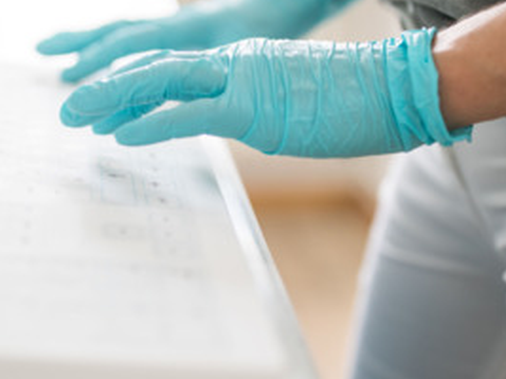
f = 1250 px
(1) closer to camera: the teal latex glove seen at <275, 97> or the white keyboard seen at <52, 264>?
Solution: That would be the white keyboard.
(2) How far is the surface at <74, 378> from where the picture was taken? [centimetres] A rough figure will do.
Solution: Roughly 47 cm.
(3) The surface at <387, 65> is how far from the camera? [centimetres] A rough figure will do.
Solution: Its depth is about 69 cm.
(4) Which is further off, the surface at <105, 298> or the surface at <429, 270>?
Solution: I think the surface at <429, 270>.
